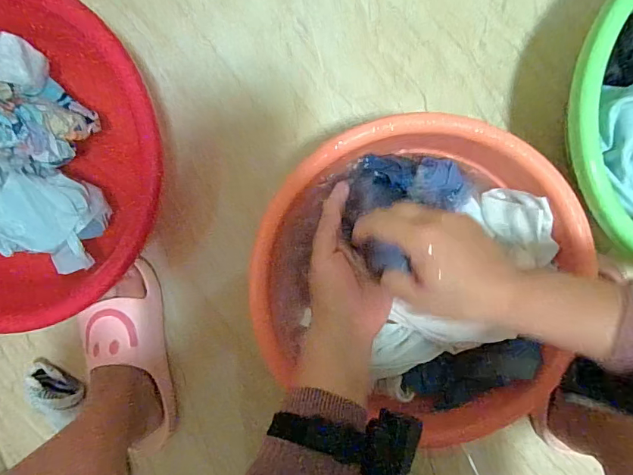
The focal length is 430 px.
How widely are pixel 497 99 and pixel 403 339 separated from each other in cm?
31.9

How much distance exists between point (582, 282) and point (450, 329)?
0.159m

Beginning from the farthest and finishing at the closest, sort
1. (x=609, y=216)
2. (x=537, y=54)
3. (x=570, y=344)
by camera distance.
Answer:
(x=537, y=54) → (x=609, y=216) → (x=570, y=344)

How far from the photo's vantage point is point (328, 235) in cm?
37.7

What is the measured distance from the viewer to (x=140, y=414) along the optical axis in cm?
50.6

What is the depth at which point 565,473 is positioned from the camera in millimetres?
578

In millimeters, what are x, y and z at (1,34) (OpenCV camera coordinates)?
(-328, -210, 434)

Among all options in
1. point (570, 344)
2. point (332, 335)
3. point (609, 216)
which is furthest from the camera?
point (609, 216)

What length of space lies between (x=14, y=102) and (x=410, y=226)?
438 millimetres

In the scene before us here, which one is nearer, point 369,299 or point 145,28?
point 369,299

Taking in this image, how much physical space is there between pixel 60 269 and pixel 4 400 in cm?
26.7

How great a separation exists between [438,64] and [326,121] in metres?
0.152

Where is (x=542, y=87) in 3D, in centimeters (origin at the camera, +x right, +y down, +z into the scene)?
(27.3, -18.1, 53.3)

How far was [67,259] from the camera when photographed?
1.544ft

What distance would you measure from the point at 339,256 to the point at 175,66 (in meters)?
0.344

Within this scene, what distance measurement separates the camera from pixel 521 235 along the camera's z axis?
1.492ft

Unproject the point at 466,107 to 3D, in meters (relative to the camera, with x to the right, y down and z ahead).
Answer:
(0.185, -0.159, 0.540)

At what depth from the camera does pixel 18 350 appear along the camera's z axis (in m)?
0.578

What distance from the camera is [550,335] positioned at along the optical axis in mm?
307

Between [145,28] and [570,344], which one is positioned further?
[145,28]

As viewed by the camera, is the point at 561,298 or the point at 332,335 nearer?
the point at 561,298

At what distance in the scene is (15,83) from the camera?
440 mm

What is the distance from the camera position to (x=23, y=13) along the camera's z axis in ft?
1.425
